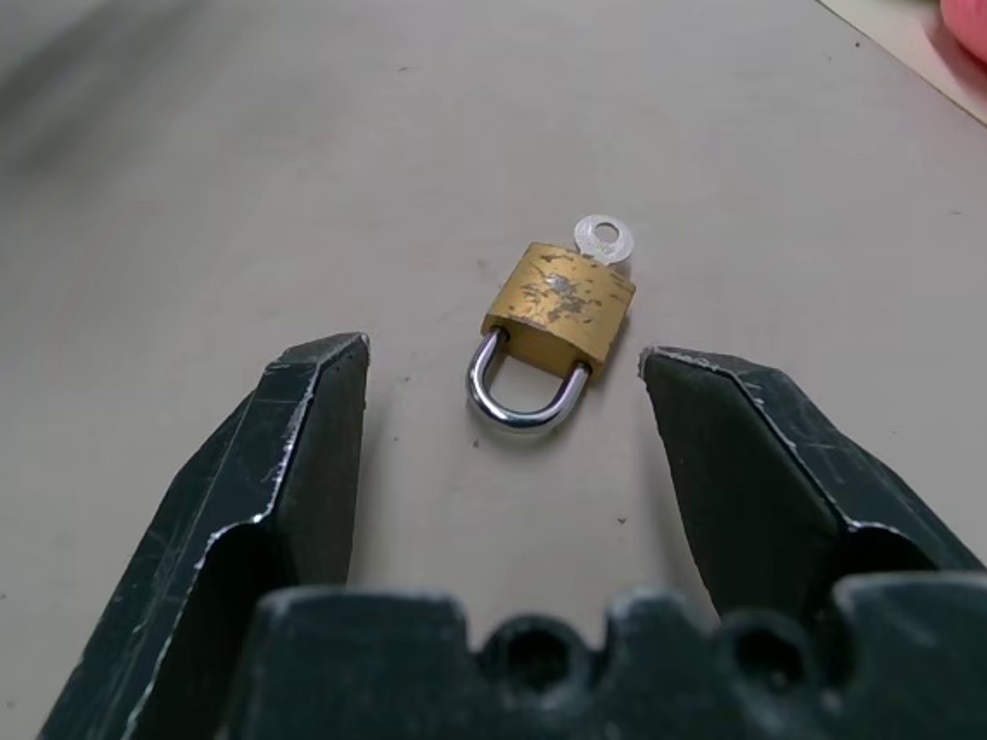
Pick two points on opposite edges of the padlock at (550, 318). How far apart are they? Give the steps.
Physical span ~ 2.3 cm
Endpoints: (499, 293), (611, 348)
Span in pixels = sqrt((611 - 499)**2 + (348 - 293)**2) = 125 px
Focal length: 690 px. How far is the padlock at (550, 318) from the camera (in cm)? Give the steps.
Depth = focal length * physical span / span in pixels = 690 * 2.3 / 125 = 12.7 cm
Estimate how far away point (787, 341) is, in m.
0.143
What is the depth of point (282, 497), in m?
0.064
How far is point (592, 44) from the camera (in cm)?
22.4
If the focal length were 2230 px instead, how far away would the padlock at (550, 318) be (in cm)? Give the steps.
Depth = focal length * physical span / span in pixels = 2230 * 2.3 / 125 = 41.0 cm
